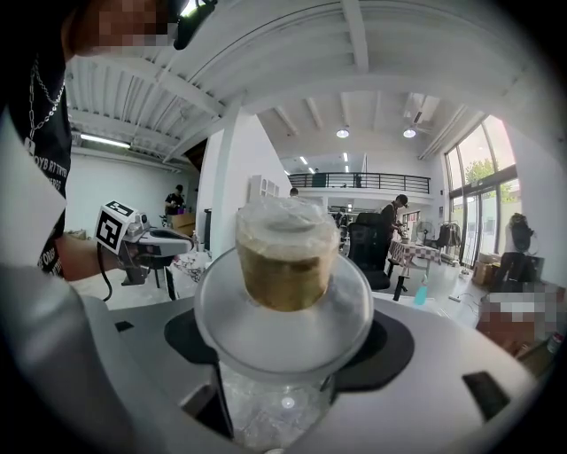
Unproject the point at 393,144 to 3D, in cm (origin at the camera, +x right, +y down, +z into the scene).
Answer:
(513.1, -383.4, 468.0)

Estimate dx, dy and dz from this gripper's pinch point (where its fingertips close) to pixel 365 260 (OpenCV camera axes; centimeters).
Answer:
(104.6, 39.9, 144.1)

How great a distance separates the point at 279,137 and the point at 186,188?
5359 mm

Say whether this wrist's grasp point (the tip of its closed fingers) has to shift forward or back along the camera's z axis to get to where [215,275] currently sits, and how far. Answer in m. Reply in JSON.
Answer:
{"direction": "back", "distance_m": 0.021}

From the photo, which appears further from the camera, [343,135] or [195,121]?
[343,135]

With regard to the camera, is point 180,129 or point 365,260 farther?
point 180,129

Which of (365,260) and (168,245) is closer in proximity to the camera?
(168,245)

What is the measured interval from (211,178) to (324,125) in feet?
20.539

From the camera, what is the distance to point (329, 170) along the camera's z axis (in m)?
6.712

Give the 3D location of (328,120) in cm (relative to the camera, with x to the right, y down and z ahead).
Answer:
(203.3, -495.0, 517.5)

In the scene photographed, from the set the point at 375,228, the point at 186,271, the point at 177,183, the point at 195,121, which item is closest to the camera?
the point at 186,271

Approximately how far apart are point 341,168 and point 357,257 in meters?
6.218

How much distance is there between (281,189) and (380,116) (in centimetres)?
522.9

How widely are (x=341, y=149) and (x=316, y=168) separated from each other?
167.7cm

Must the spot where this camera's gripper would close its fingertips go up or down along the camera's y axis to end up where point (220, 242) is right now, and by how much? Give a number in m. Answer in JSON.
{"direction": "down", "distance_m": 0.149}

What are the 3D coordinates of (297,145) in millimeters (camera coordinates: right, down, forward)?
(626, -4076, 6253)

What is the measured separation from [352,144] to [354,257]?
6184mm

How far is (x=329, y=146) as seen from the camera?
18.843ft

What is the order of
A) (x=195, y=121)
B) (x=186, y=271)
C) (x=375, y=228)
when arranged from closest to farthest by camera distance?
(x=186, y=271) → (x=375, y=228) → (x=195, y=121)

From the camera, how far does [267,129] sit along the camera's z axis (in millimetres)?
5820

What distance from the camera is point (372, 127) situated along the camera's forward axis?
4.771m

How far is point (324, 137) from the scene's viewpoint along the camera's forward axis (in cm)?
571.7

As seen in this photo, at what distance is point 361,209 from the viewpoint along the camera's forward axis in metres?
6.053

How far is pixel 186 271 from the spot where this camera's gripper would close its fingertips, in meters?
1.624

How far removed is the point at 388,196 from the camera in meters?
4.969

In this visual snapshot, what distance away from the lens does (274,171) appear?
149.70 inches

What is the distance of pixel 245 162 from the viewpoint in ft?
9.062
